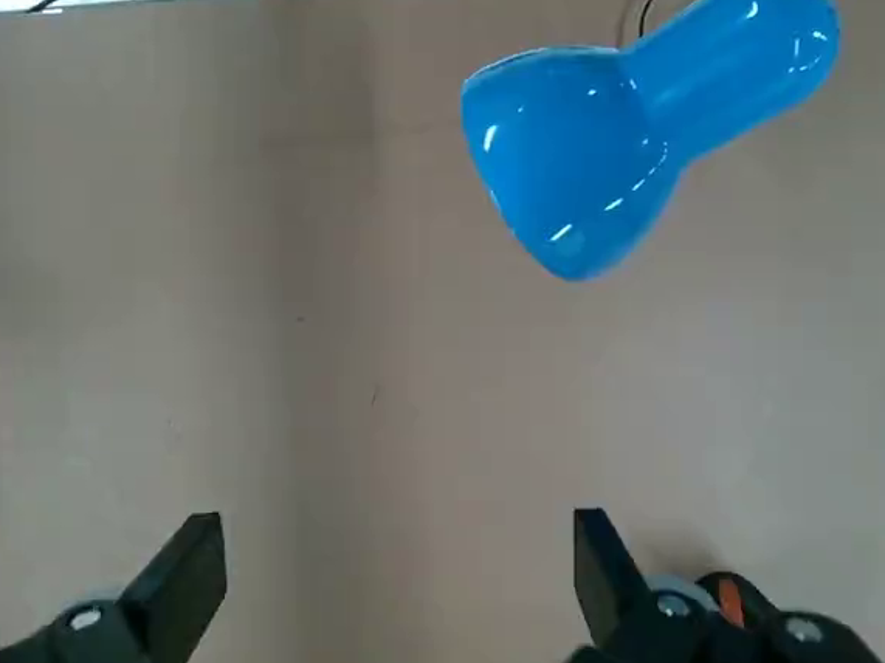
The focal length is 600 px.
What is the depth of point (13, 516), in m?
0.561
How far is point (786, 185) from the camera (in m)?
0.550
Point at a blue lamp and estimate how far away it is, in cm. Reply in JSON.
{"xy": [637, 116], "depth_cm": 23.1}
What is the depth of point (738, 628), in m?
0.100
